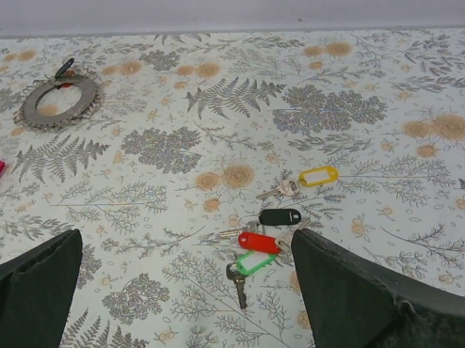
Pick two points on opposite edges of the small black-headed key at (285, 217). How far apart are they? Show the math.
Real size ≈ 4.8 cm
Edges: (259, 217), (300, 217)
Size in the image = 300 − 259 = 41 px
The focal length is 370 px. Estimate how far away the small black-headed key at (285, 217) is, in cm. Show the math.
Depth = focal length × real size ÷ size in the image = 370 × 4.8 ÷ 41 = 43.3 cm
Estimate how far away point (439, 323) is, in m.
0.063
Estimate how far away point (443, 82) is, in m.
0.518
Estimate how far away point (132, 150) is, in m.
0.544
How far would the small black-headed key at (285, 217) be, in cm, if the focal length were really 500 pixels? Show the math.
Depth = focal length × real size ÷ size in the image = 500 × 4.8 ÷ 41 = 58.5 cm
